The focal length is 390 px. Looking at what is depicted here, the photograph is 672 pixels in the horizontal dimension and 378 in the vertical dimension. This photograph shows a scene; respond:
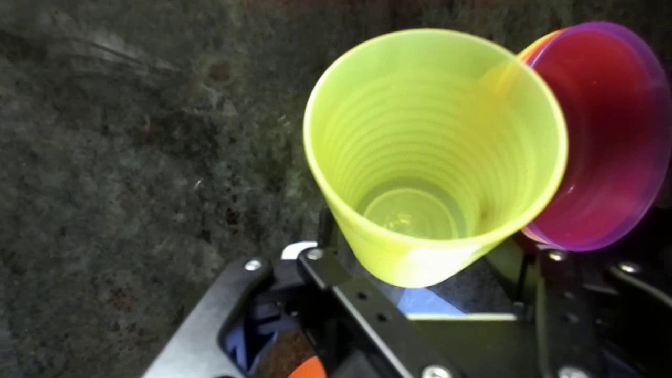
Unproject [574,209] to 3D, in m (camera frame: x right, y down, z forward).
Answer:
(0.143, 0.011, 0.234)

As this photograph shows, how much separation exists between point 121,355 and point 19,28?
0.521 feet

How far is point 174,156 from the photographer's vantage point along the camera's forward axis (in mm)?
192

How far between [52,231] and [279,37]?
0.472ft

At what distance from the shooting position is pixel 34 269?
0.179 m

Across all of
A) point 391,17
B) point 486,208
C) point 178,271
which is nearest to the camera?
point 486,208

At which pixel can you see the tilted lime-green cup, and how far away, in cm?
[433, 157], 17.1 cm

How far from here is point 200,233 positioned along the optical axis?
0.661 feet

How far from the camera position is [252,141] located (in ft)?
0.669

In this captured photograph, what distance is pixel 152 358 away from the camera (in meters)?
0.202

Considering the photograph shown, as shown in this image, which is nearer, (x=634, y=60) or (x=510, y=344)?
(x=510, y=344)

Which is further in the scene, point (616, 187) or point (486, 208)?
point (616, 187)

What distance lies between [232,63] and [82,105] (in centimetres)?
7.1

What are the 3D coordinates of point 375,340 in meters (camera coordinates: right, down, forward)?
(0.007, 0.031, 0.080)

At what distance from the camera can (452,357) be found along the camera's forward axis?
0.257 feet

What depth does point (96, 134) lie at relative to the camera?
0.590ft

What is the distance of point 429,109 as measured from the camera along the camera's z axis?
0.150 m

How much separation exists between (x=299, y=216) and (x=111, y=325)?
109 millimetres
